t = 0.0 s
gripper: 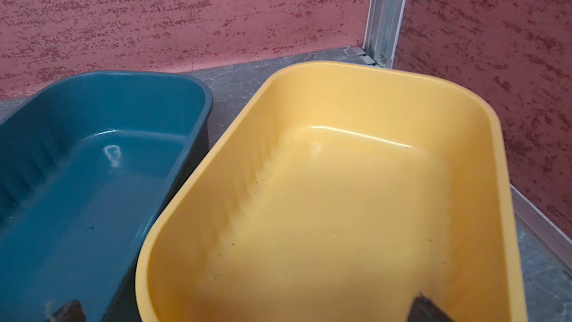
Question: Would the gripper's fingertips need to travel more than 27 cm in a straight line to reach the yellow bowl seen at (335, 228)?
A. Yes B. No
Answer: B.

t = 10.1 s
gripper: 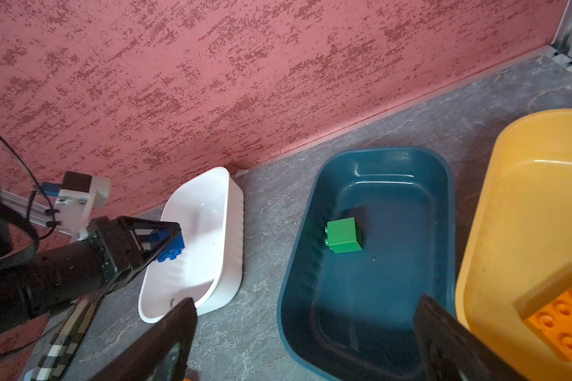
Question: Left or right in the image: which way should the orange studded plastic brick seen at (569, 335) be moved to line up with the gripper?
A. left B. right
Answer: A.

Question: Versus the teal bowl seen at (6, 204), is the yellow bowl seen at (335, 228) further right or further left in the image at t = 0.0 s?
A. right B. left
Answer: A.

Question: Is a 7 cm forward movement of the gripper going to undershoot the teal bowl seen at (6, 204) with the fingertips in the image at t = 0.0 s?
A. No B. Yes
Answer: B.

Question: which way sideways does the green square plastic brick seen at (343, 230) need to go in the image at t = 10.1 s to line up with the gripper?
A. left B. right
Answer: A.

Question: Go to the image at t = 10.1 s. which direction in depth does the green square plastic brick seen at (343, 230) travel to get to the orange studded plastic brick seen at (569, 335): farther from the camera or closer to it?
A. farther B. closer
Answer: B.

